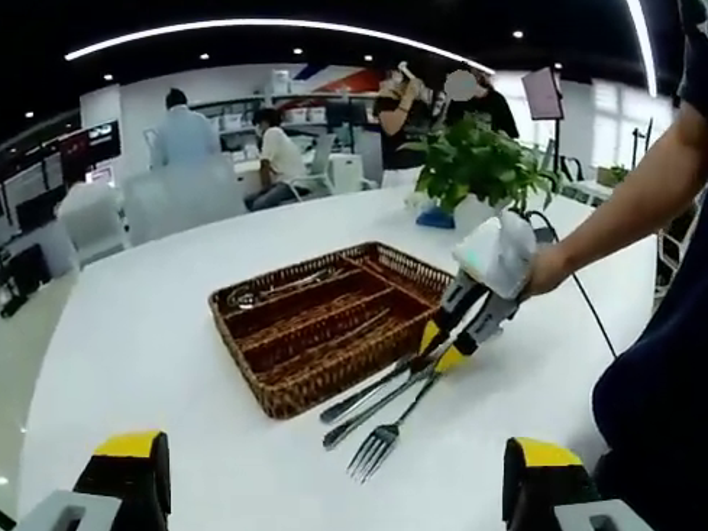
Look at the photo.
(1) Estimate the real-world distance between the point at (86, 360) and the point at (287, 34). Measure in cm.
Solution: 495.8 cm
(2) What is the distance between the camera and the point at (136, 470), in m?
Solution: 0.058 m
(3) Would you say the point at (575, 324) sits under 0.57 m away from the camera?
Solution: yes
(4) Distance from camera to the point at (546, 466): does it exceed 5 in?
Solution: no
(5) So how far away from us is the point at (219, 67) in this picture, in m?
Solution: 3.896 m
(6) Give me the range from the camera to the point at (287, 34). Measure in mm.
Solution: 3610 mm
